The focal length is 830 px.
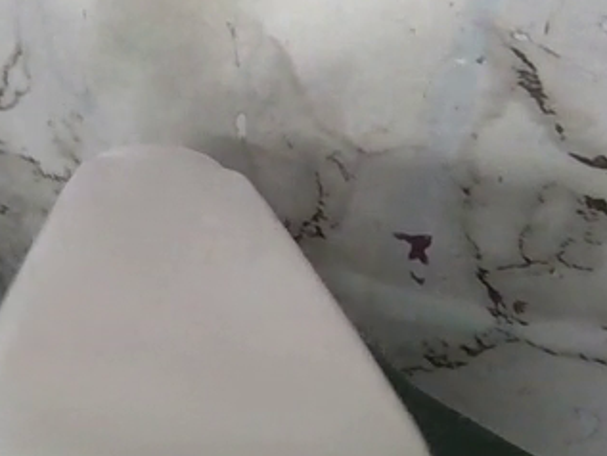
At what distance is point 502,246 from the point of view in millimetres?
133

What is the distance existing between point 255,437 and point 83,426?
0.053ft

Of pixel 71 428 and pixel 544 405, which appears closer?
pixel 71 428

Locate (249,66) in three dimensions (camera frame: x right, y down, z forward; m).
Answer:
(-0.010, -0.028, 0.146)

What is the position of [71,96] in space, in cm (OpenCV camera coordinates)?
(-4.9, -2.8, 17.2)

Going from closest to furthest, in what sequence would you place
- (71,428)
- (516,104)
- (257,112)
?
(71,428) < (516,104) < (257,112)

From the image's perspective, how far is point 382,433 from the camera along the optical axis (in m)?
0.081

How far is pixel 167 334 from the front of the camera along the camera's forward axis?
3.64 inches

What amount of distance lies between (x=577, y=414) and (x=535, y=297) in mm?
20

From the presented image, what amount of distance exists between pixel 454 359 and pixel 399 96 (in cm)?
4.6

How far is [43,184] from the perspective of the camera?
18.8cm

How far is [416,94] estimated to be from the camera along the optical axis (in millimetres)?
132

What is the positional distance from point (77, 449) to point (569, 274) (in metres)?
0.083

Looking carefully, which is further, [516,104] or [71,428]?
[516,104]

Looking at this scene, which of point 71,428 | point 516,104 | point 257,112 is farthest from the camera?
point 257,112

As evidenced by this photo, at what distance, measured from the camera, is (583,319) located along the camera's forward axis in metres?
0.130

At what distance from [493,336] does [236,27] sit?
0.068 meters

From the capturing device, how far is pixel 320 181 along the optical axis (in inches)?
5.77

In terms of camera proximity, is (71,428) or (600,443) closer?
(71,428)

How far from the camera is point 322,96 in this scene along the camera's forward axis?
140 mm

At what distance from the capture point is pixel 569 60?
11.8 cm

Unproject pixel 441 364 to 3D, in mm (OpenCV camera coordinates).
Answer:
(23, 24, 147)
